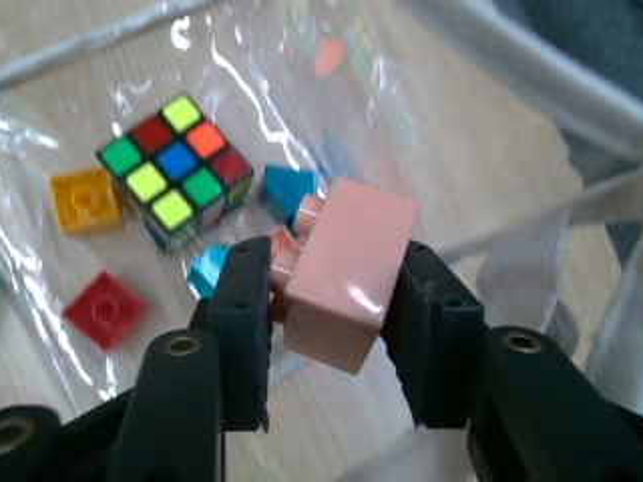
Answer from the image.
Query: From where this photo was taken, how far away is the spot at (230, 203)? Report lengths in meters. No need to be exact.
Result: Roughly 0.24 m from the viewpoint.
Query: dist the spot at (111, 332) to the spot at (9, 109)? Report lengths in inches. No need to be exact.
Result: I get 6 in.
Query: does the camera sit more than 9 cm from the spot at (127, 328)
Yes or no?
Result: Yes
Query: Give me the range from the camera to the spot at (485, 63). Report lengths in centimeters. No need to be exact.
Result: It's 9 cm away.
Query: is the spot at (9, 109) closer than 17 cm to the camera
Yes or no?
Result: No
